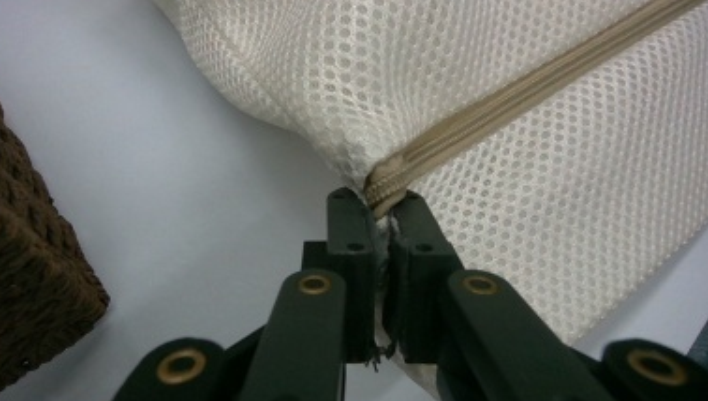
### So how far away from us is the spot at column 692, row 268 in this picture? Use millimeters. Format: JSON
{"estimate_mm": 188}

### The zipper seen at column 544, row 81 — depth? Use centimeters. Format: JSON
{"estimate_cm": 12.7}

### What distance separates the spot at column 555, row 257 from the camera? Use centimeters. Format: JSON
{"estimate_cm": 11.5}

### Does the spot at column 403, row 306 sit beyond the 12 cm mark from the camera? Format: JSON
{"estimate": false}

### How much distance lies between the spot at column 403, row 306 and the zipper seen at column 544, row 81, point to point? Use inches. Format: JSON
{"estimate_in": 3.5}

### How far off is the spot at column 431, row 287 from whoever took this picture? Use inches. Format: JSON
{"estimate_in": 3.0}

